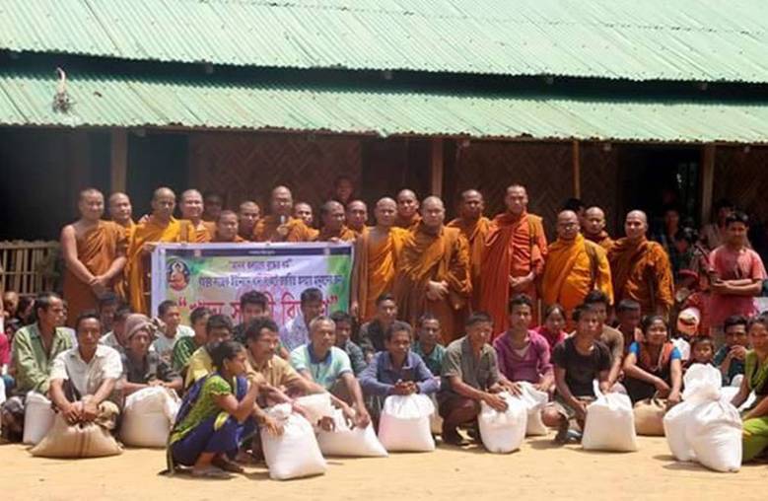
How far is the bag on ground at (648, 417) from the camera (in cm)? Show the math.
Opposite edges: (650, 399), (650, 436)
True size ≈ 25.4 cm
Size in the image = 436 - 399 = 37 px
Focal length ≈ 1420 px
Depth = focal length * true size / size in the image = 1420 * 25.4 / 37 = 974.8 cm
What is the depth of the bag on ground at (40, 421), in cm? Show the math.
Opposite edges: (34, 391), (30, 445)
True size ≈ 33.6 cm
Size in the image = sqrt((34 - 30)^2 + (445 - 391)^2) = 54 px
Depth = focal length * true size / size in the image = 1420 * 33.6 / 54 = 883.6 cm
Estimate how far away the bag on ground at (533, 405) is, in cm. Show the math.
Opposite edges: (529, 382), (538, 436)
True size ≈ 36.0 cm
Size in the image = sqrt((538 - 529)^2 + (436 - 382)^2) = 55 px
Depth = focal length * true size / size in the image = 1420 * 36.0 / 55 = 929.5 cm
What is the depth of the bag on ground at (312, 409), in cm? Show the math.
Opposite edges: (303, 395), (316, 426)
True size ≈ 20.3 cm
Size in the image = sqrt((316 - 303)^2 + (426 - 395)^2) = 34 px
Depth = focal length * true size / size in the image = 1420 * 20.3 / 34 = 847.8 cm
